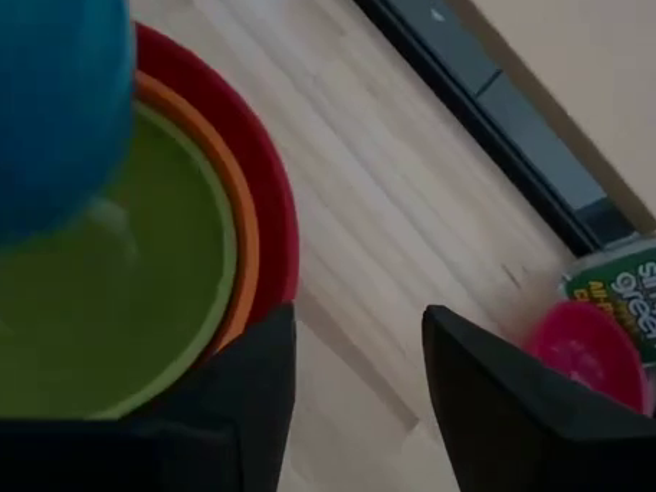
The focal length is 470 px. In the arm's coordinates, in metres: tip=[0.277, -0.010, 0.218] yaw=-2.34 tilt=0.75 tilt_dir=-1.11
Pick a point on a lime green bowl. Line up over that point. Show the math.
Lime green bowl: at (99, 308)
Where the gripper would land: (227, 374)
Gap right in the image ≈ -0.080 m
Gap up in the image ≈ 0.030 m
Image right, in the arm's axes = (cos(yaw), sin(yaw)) = (cos(-2.34), sin(-2.34)) = (-0.696, -0.718)
Image up, in the arm's axes = (-sin(yaw), cos(yaw)) = (0.718, -0.696)
Move = gap right * image right + gap up * image up = -0.080 * (-0.696, -0.718) + 0.030 * (0.718, -0.696) = (0.077, 0.037) m
Goal = tip + move = (0.277, -0.010) + (0.077, 0.037) = (0.354, 0.027) m
Distance to move = sqrt(0.077^2 + 0.037^2) = 0.085 m
Lined up before moving (within 0.02 m)? 0.085 >= 0.02, so no
